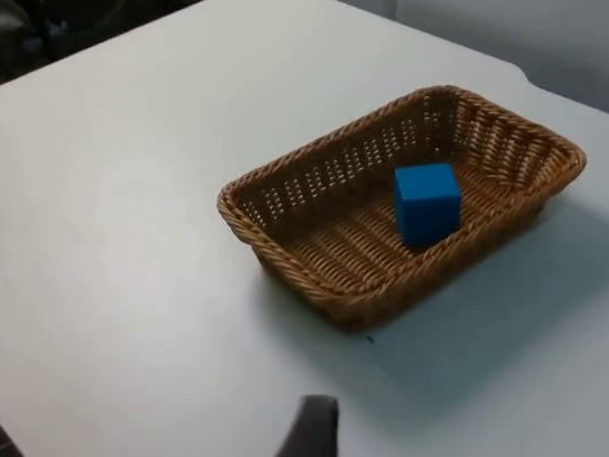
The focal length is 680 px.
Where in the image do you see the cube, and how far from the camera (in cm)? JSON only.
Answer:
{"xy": [427, 203], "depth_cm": 57.5}

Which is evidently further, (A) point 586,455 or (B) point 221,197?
(B) point 221,197

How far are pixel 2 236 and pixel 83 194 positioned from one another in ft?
0.288

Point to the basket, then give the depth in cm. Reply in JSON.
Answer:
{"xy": [305, 213], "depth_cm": 64.2}

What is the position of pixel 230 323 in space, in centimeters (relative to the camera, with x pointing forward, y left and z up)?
(56.4, 6.2, -7.9)

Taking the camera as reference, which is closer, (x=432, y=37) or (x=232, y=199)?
(x=232, y=199)

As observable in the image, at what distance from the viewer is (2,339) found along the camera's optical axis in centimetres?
57.0

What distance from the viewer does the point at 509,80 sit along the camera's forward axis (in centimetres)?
82.2

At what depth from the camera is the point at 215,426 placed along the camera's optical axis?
489mm

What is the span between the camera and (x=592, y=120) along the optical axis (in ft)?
2.438

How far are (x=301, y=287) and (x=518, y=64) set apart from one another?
583mm

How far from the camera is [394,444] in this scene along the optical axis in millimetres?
463

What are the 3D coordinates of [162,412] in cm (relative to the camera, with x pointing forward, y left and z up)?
(50.2, 10.4, -13.6)

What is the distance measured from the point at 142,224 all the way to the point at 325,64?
1.158ft

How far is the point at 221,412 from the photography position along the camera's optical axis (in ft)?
1.633

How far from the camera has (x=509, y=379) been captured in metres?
0.497

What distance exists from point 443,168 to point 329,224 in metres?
0.116

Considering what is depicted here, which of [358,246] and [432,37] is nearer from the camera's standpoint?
[358,246]

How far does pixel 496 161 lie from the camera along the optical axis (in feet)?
2.184
